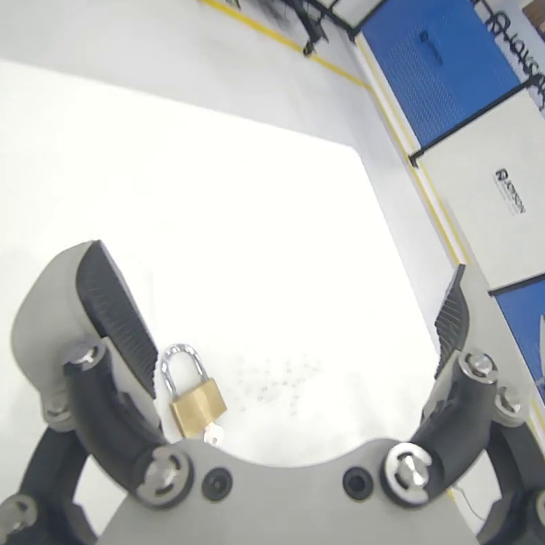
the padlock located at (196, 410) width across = 4 cm
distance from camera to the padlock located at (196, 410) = 29 cm
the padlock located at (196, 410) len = 8 cm
